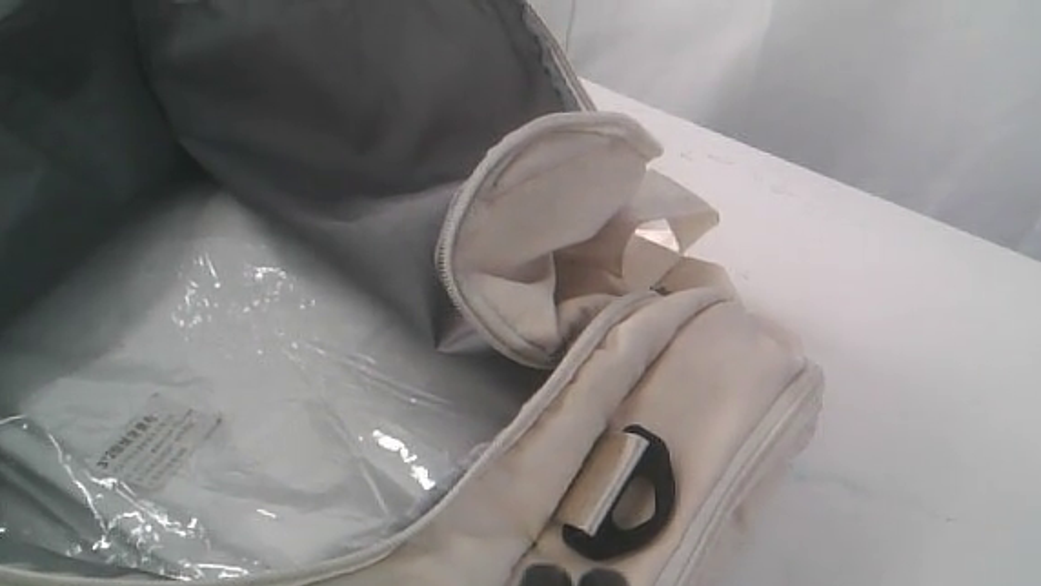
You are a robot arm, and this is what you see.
### For the white paper label at (x=159, y=441) to reach the bag at (x=368, y=341), which vertical direction in the image does it need to move?
Up.

### Taking the bag at (x=368, y=341) as the fixed target, in which direction, right or left, must the white paper label at (x=159, y=441) travel within the frame?
Right.

### Is the white paper label at (x=159, y=441) less than 5.5 centimeters wide? Answer yes or no.
Yes.

